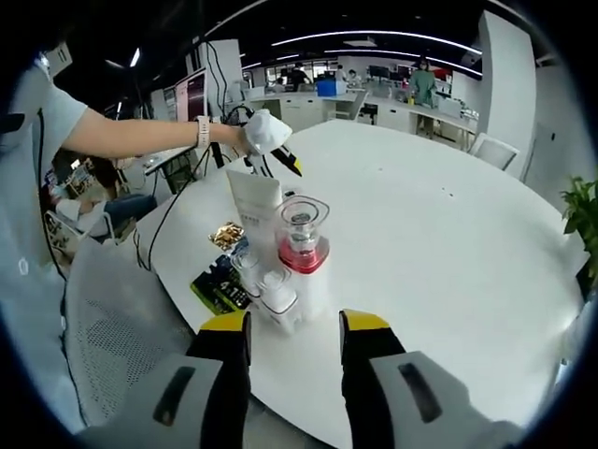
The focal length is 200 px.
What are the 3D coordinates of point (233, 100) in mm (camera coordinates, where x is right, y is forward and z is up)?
(-1274, 3238, 2481)

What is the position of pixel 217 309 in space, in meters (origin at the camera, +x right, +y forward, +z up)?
(-0.116, 0.253, -0.123)

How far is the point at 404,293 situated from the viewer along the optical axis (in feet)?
0.804

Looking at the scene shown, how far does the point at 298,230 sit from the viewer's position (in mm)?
146

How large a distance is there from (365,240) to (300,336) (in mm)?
195

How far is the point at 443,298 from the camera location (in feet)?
0.729

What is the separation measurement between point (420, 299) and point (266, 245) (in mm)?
232

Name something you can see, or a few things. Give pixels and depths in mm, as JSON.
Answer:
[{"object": "upright bottles", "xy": [301, 262], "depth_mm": 156}]

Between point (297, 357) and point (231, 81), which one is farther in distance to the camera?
point (231, 81)

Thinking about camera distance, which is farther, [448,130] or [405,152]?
[448,130]

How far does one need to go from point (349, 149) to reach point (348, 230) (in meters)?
0.431

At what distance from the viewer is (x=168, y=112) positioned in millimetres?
3613

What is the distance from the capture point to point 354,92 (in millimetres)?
2928

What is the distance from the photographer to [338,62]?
4.052m

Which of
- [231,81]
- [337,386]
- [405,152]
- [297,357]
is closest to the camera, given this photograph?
[337,386]

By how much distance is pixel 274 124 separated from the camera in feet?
0.994

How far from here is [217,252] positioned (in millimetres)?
343

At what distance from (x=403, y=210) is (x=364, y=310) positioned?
24.7 cm
